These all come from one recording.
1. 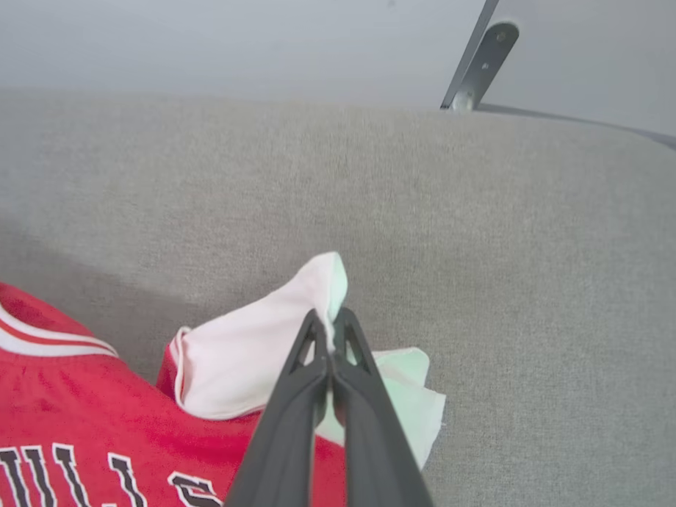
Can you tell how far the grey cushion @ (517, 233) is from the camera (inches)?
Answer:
11.6
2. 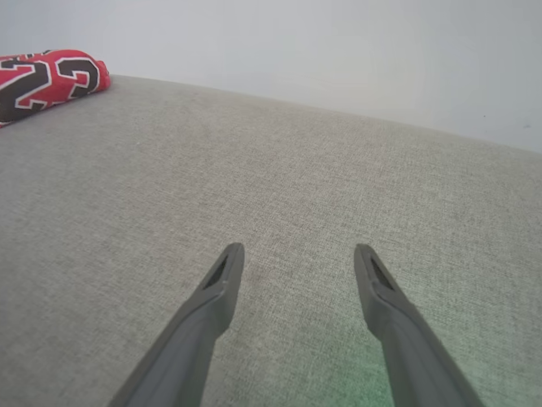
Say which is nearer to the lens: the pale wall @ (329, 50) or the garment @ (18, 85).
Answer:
garment
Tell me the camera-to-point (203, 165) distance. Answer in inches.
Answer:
8.3
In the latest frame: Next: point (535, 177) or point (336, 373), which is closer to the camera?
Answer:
point (336, 373)
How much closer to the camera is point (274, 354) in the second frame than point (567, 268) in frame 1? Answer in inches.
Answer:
7.1
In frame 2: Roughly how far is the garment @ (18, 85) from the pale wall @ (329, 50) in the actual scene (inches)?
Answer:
17.1
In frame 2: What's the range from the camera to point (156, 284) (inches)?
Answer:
5.4
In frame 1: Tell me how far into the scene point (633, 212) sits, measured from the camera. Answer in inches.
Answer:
12.2
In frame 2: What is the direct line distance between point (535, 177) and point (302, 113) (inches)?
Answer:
8.3
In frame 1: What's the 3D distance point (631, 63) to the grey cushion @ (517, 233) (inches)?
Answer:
17.8
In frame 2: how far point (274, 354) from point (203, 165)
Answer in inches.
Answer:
5.6
